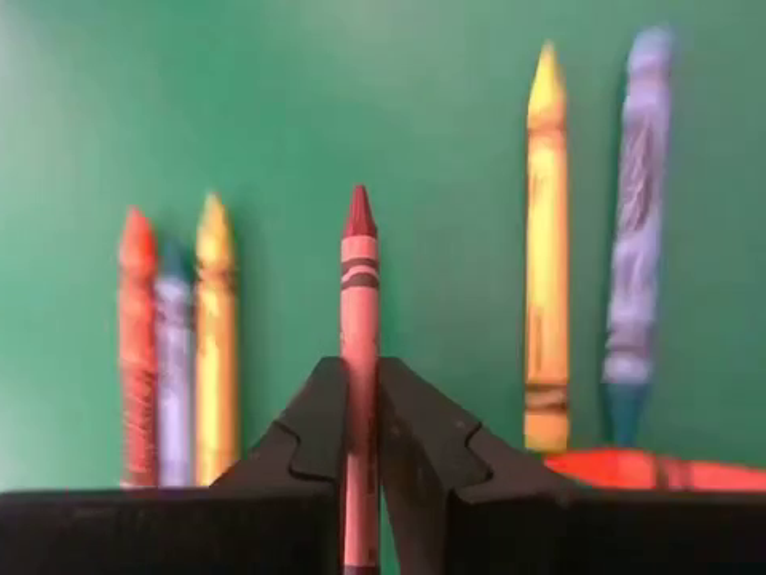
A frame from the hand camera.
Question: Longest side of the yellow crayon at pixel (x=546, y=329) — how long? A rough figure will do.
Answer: Looks like 0.10 metres.

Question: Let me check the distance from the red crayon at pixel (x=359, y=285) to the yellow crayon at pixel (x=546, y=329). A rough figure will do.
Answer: The distance is about 0.04 metres.

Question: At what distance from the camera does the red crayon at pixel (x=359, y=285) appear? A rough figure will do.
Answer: Maybe 0.11 metres.

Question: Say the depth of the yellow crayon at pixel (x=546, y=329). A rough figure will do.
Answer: About 0.11 metres.

